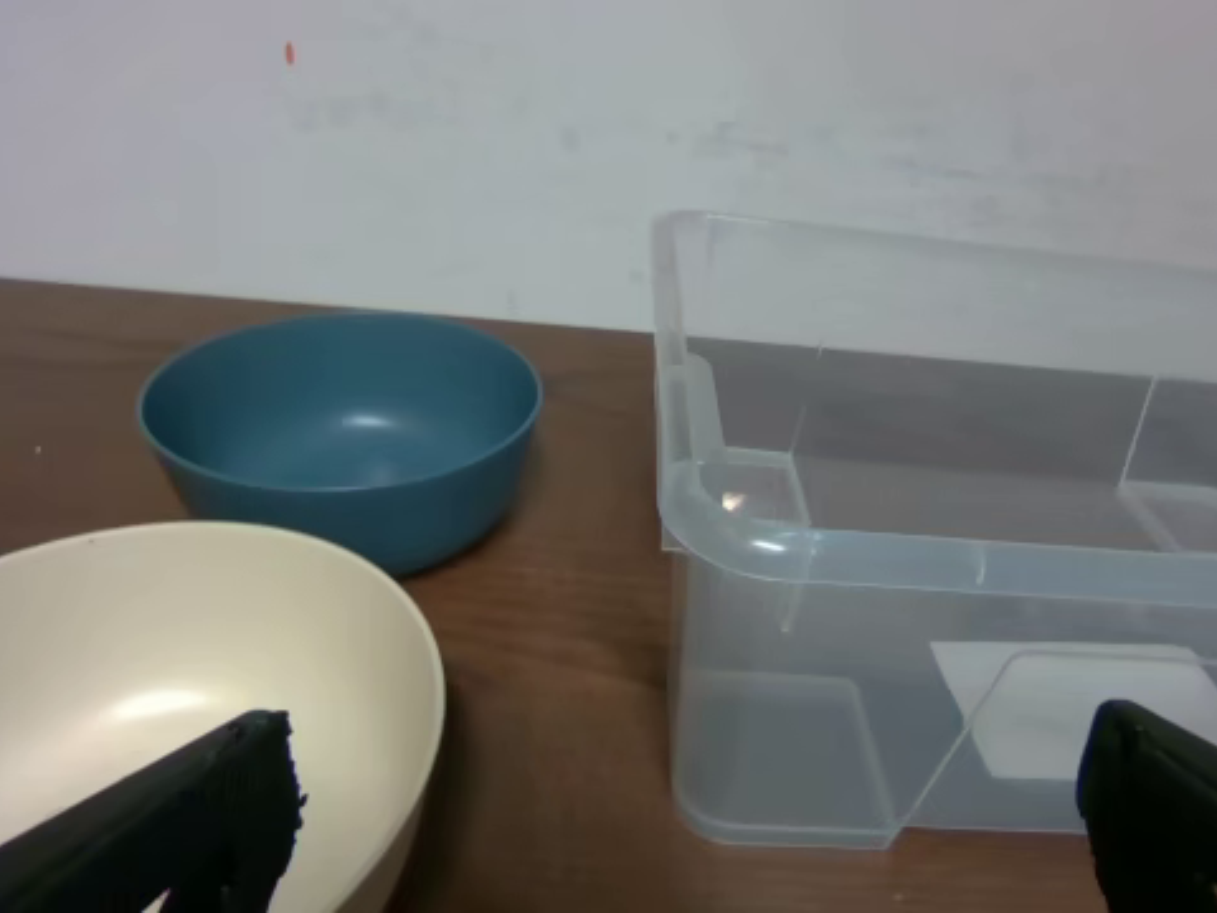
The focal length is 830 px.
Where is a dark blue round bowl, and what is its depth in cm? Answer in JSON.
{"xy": [338, 422], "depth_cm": 43.2}
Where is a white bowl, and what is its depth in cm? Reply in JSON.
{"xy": [77, 655], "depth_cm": 27.0}
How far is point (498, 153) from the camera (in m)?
0.526
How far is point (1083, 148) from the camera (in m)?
0.532
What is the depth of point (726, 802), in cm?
25.7
